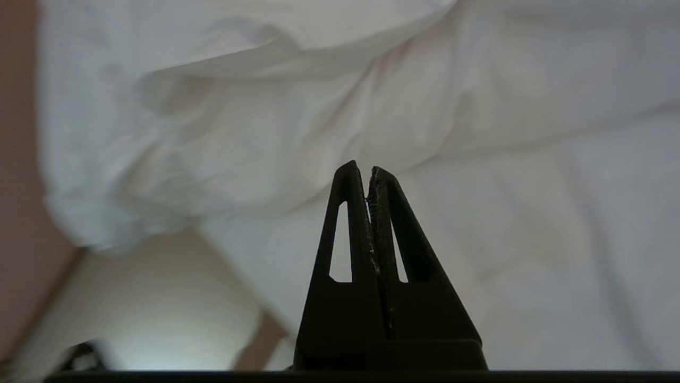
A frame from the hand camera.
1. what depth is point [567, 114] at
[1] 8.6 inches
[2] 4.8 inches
[1]
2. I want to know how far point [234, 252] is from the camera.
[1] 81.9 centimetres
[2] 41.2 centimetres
[2]
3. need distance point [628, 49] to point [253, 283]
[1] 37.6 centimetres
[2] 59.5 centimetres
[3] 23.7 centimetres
[1]
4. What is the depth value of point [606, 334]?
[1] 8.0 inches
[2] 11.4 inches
[1]
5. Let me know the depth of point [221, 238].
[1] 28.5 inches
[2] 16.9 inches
[2]
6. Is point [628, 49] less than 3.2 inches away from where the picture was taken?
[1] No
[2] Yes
[1]
